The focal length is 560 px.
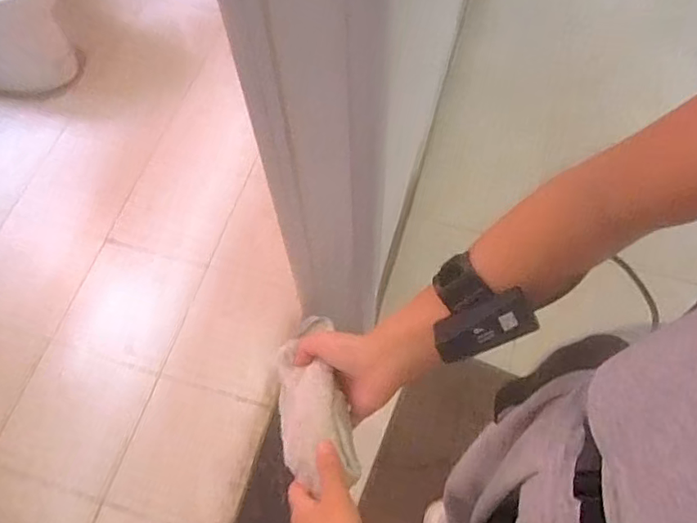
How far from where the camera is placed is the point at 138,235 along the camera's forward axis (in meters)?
1.554

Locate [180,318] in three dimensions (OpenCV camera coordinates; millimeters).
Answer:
(-435, 147, 1442)

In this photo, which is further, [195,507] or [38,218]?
[38,218]

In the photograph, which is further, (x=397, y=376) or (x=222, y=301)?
(x=222, y=301)

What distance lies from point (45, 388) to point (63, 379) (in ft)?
0.157

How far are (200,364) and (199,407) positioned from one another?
0.350 feet

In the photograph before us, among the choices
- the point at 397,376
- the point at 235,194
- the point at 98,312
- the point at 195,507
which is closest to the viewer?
the point at 397,376

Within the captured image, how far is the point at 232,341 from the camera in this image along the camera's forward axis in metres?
1.426

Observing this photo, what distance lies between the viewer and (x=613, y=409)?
27.3 cm

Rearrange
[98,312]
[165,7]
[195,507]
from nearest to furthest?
[195,507], [98,312], [165,7]

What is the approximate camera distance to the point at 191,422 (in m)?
1.322

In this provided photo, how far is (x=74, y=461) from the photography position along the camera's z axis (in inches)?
51.02

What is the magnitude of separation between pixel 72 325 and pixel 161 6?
50.94 inches

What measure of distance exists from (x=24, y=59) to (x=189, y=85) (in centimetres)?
50.3

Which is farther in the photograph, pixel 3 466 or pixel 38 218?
pixel 38 218

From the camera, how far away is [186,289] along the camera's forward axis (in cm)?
147.9

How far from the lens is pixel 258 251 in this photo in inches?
60.91

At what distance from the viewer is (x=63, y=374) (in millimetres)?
1391

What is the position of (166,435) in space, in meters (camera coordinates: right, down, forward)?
(-0.430, 0.411, 1.318)

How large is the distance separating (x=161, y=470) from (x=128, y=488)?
0.079 metres

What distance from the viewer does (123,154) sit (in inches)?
65.35

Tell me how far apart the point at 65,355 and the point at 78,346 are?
0.040m

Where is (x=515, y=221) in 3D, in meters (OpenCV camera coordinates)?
(0.121, -0.029, 0.402)
